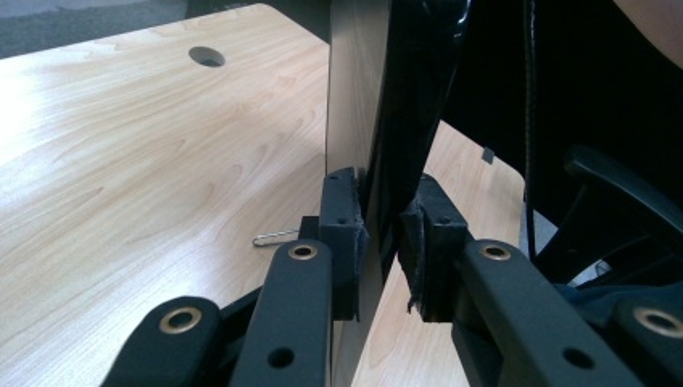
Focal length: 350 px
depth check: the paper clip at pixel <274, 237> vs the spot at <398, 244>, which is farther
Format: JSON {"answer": "paper clip at pixel <274, 237>"}
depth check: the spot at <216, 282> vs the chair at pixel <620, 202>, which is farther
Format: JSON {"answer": "chair at pixel <620, 202>"}
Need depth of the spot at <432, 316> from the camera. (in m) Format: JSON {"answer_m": 0.09}
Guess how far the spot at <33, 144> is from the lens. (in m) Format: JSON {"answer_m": 0.31}
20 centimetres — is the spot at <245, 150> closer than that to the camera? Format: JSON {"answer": false}
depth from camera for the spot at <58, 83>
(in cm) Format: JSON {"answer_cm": 36}
